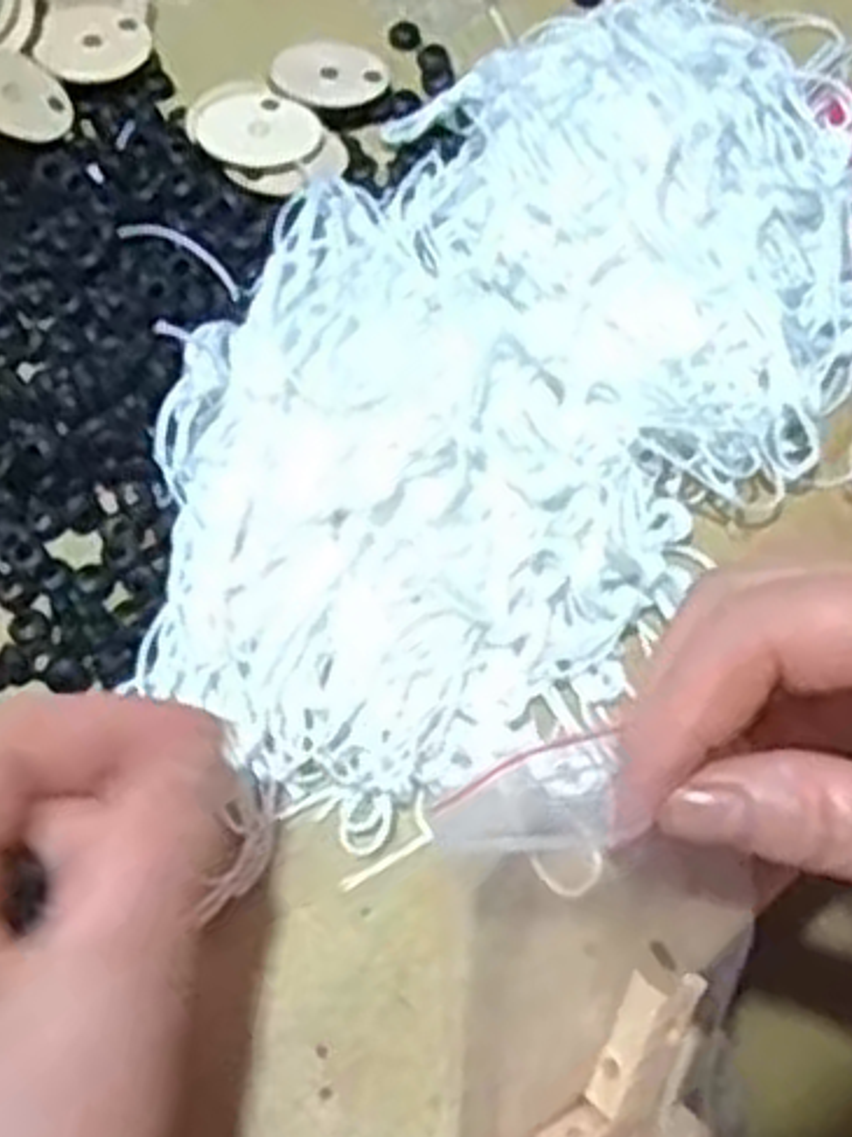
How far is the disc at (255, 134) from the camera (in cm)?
43.4
